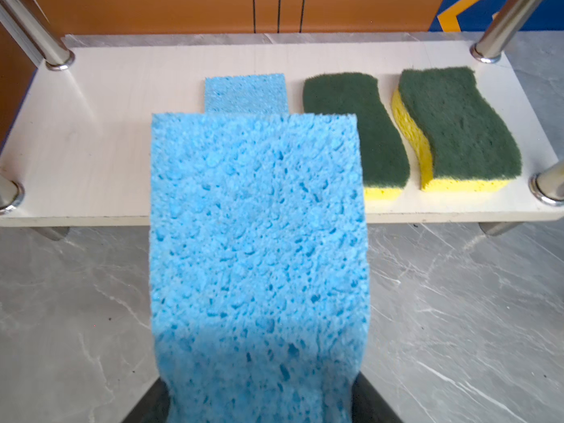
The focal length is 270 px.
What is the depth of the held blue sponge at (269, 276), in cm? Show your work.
Real size ≈ 7.3 cm
Edges: (149, 276), (368, 276)
Size in the image = 368 − 149 = 219 px
Distance = focal length × real size / size in the image = 270 × 7.3 / 219 = 9.0 cm
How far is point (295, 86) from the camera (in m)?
0.277
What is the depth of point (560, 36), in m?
0.398
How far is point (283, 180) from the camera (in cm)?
9.5
